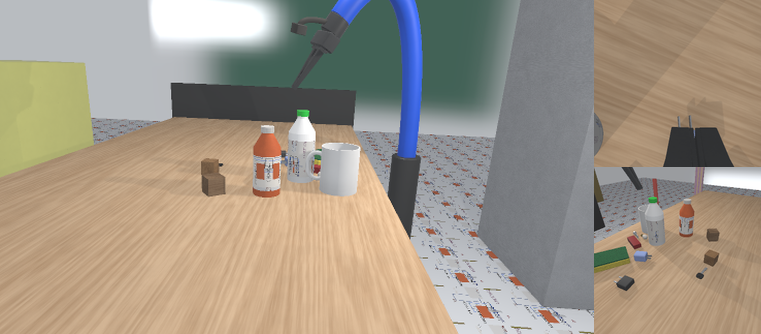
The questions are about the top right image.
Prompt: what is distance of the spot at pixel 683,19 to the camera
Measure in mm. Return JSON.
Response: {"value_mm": 378}

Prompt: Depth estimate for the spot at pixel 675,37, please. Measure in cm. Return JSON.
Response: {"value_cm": 37.3}

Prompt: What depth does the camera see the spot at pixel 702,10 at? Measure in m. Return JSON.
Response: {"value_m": 0.383}

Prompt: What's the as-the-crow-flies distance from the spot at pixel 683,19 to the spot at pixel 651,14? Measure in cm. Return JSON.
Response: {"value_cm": 3.9}

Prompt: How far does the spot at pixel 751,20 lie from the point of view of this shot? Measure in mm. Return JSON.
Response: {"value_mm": 392}

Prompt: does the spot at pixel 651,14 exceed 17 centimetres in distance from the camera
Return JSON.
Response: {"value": true}

